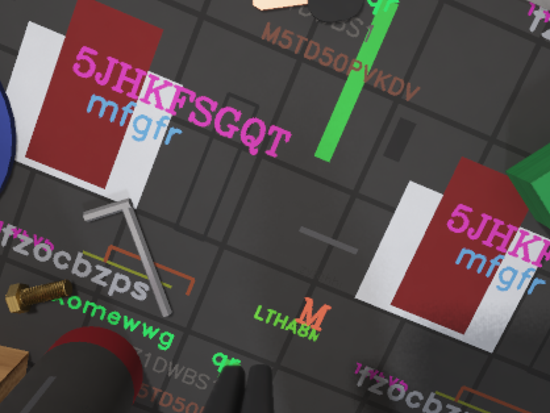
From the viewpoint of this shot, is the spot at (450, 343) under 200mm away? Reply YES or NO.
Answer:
NO
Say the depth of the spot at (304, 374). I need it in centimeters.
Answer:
26.6cm
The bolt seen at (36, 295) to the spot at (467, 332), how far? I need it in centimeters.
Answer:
20.2cm
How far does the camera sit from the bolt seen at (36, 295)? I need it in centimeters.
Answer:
25.1cm
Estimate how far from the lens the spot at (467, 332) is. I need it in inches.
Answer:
10.1in
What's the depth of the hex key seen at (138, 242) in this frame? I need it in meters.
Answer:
0.248m
